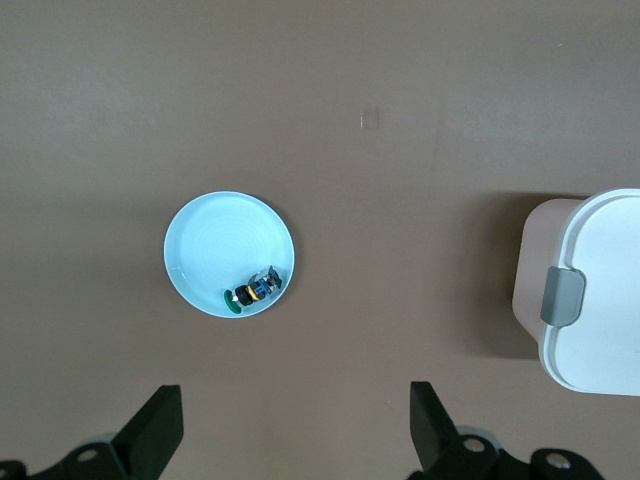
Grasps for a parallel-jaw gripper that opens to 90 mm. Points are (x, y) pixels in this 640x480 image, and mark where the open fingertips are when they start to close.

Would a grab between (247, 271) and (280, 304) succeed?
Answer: Yes

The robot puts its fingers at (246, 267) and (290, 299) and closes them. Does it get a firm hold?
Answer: Yes

